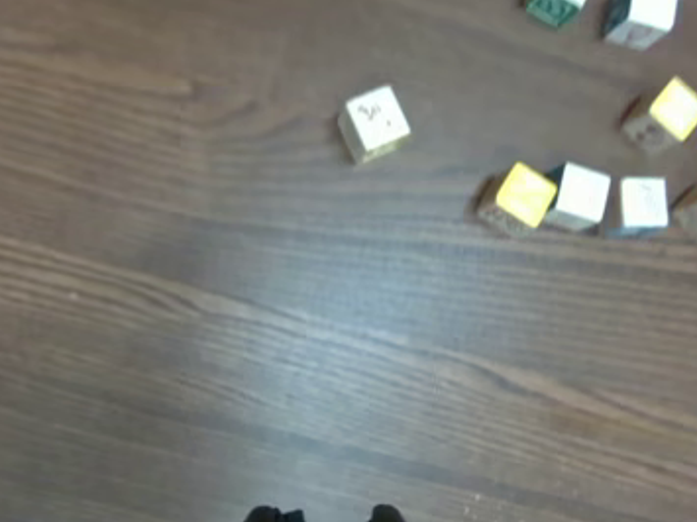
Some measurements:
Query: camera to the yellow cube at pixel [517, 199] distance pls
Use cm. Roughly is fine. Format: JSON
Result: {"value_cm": 38}
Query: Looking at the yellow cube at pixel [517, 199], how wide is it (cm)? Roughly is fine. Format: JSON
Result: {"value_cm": 4}
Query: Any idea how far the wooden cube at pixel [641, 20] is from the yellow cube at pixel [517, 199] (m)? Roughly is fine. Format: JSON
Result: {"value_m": 0.15}
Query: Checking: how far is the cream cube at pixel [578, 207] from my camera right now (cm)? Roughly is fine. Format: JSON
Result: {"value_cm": 39}
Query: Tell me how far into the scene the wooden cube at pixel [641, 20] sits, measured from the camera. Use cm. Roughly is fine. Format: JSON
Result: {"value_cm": 40}
